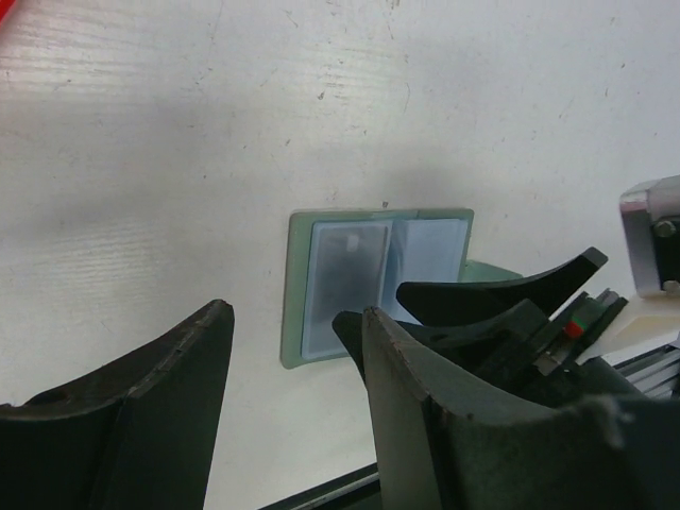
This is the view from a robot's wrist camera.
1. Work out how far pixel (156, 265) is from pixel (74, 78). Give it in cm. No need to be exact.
10
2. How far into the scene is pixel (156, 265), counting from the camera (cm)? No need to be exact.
24
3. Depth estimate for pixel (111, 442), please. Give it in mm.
60
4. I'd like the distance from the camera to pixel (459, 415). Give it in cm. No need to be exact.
6
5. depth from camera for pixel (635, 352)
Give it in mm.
629
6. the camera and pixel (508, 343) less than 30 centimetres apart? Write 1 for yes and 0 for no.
1
